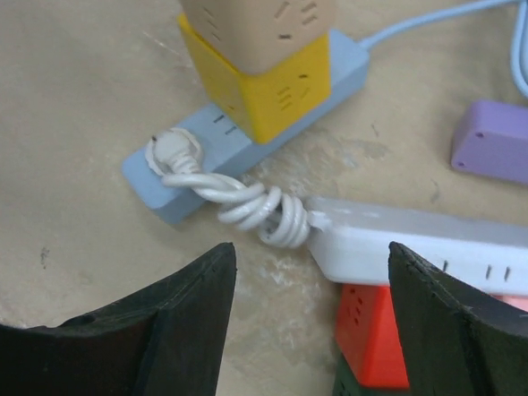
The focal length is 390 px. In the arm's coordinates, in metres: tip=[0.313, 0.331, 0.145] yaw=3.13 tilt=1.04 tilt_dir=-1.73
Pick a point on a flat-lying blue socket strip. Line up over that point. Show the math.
Flat-lying blue socket strip: at (209, 141)
Going straight down, the gripper lands at: (268, 260)
Offset right in the picture ≈ -0.043 m
Offset up in the picture ≈ 0.070 m
Picture right, in the arm's axes = (cos(yaw), sin(yaw)) = (cos(3.13), sin(3.13)) = (-1.000, 0.012)
Picture up, in the arm's axes = (-sin(yaw), cos(yaw)) = (-0.012, -1.000)
Move = offset right · picture right + offset up · picture up = -0.043 · (-1.000, 0.012) + 0.070 · (-0.012, -1.000) = (0.042, -0.071) m
Goal = tip + move = (0.313, 0.331) + (0.042, -0.071) = (0.355, 0.260) m
Distance to move = √(0.042² + (-0.071)²) = 0.082 m
Lined up before moving (within 0.02 m)? 0.082 ≥ 0.02, so no
